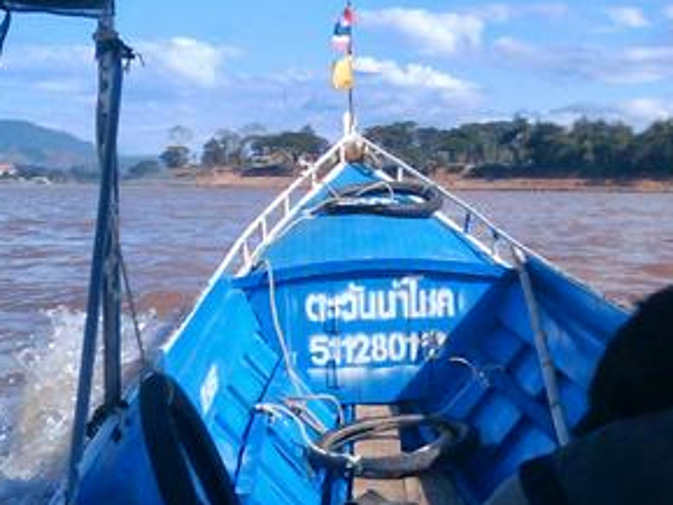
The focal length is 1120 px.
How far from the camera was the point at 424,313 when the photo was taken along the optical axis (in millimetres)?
5805

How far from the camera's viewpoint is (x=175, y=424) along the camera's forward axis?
105 inches

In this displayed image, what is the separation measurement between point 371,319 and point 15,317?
839 cm

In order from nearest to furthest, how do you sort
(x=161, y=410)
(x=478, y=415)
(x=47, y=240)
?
(x=161, y=410) → (x=478, y=415) → (x=47, y=240)

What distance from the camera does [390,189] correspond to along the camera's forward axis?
7429 millimetres

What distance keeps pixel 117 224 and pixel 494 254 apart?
358cm

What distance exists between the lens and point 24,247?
843 inches

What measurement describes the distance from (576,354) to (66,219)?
1106 inches

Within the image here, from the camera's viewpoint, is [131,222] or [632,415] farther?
[131,222]

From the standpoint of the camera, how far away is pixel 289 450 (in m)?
4.68

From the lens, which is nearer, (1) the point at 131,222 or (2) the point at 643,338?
(2) the point at 643,338

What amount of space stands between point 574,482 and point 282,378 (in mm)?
4585

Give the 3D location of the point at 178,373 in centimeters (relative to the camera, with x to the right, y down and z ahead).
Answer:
(-54, 42, 398)

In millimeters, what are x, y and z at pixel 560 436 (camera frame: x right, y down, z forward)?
(819, 675, 4047)

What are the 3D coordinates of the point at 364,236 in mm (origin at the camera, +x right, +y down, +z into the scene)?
(165, -93, 6418)

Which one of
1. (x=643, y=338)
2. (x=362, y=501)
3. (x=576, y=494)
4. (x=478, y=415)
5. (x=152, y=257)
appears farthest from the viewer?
(x=152, y=257)

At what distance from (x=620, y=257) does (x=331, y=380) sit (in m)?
11.9

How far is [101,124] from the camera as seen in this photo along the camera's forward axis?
2.76 m

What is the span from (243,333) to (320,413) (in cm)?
56

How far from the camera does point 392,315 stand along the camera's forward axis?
5.78 metres

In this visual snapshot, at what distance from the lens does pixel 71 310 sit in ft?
44.6

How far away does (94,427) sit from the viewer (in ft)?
10.3
